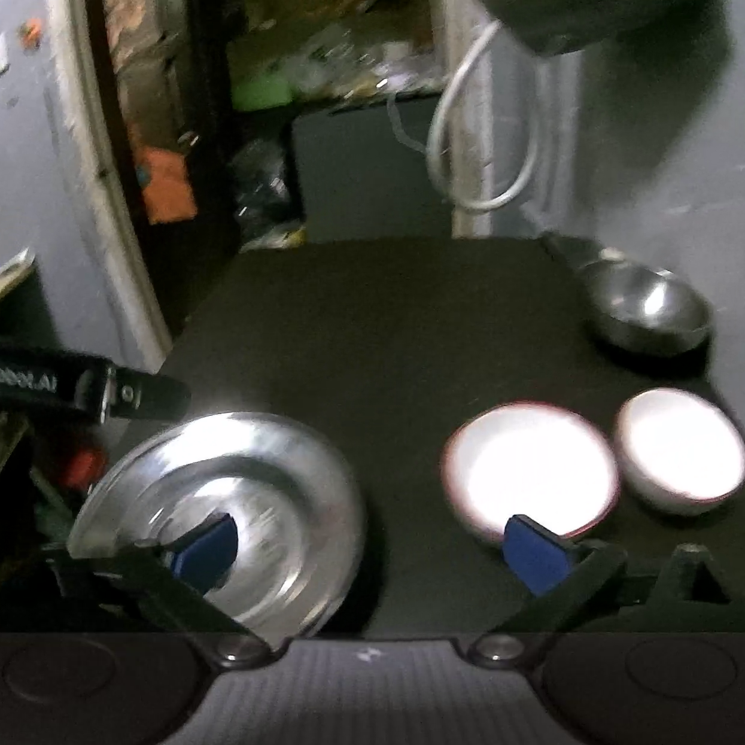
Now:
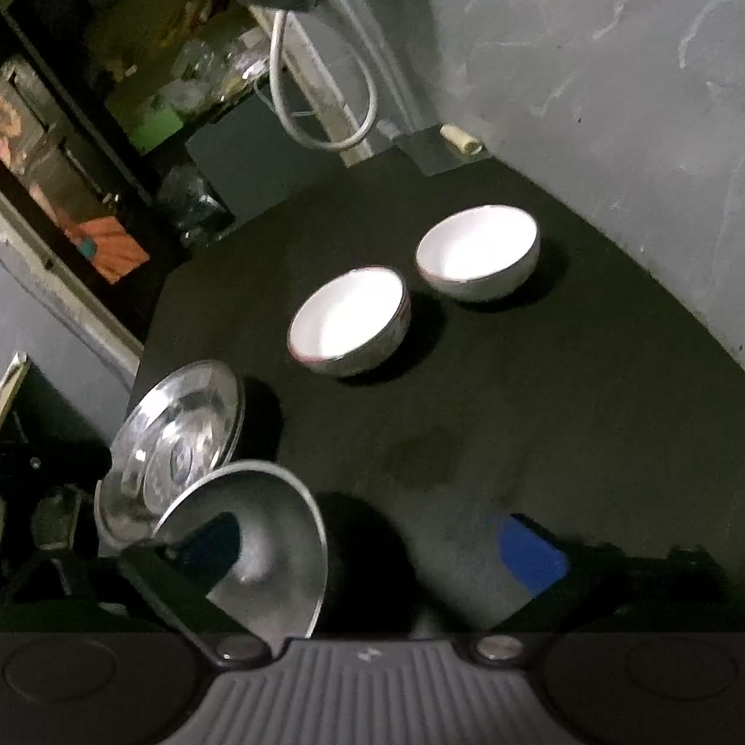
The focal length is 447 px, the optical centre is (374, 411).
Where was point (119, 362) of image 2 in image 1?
[124, 311]
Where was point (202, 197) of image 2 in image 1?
[274, 181]
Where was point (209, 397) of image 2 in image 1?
[285, 478]
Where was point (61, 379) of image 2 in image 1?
[59, 301]
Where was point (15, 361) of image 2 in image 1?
[20, 258]
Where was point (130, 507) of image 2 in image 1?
hidden
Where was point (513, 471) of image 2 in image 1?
hidden
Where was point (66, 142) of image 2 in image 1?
[175, 60]
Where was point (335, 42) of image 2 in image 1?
[512, 99]
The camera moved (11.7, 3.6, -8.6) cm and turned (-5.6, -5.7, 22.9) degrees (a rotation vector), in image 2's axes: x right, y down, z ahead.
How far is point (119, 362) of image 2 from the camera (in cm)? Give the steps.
Match in image 1: (124, 311)
Lens distortion: too large to triangulate
Estimated depth ≈ 98.8 cm
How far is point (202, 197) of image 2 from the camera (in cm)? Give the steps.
Match in image 1: (274, 181)
Lens distortion: too large to triangulate
Estimated depth ≈ 157.3 cm
